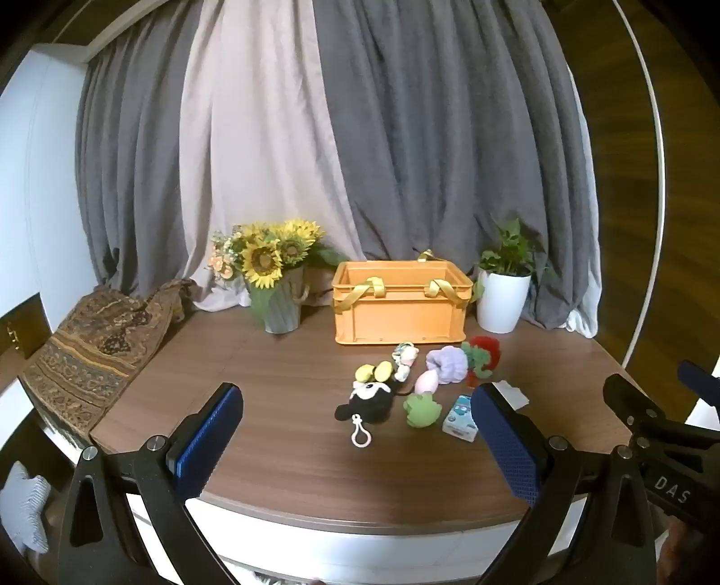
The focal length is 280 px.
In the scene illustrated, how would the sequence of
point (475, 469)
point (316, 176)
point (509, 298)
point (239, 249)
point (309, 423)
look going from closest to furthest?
point (475, 469), point (309, 423), point (239, 249), point (509, 298), point (316, 176)

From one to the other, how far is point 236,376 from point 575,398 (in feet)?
2.19

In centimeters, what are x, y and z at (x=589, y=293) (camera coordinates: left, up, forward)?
(-62.4, 3.4, 54.6)

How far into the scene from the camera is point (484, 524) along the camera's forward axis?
227mm

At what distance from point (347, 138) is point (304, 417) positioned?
2.137 ft

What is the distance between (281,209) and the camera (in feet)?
2.27

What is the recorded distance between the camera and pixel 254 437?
0.37m

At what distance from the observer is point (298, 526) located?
0.25m

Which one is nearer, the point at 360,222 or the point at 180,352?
the point at 180,352

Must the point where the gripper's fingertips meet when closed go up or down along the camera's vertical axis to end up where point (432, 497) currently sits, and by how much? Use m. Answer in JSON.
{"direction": "down", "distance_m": 0.200}

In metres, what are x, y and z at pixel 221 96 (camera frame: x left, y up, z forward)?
(0.371, 0.573, 0.527)

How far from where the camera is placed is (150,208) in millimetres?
650

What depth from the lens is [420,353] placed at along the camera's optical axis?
0.56 meters

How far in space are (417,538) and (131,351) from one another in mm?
735

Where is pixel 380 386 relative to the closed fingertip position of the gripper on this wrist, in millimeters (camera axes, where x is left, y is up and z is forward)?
(-36, -86, 270)

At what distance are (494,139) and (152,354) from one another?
3.373ft

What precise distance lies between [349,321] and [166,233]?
0.68m

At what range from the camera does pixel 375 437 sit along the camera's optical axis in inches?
14.65

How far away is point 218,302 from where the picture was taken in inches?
31.74

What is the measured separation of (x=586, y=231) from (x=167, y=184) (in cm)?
118.4

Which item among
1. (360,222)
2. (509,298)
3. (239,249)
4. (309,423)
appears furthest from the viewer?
(360,222)

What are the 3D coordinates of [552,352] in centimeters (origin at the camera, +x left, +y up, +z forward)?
(-46.0, -10.9, 52.6)

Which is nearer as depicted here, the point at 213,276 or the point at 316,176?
the point at 316,176

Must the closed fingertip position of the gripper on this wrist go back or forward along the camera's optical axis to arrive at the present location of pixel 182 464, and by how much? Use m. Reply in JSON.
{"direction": "back", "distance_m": 0.076}

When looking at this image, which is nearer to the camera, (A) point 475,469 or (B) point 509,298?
(A) point 475,469

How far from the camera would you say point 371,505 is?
0.882 ft

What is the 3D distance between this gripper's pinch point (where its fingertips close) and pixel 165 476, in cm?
9.6
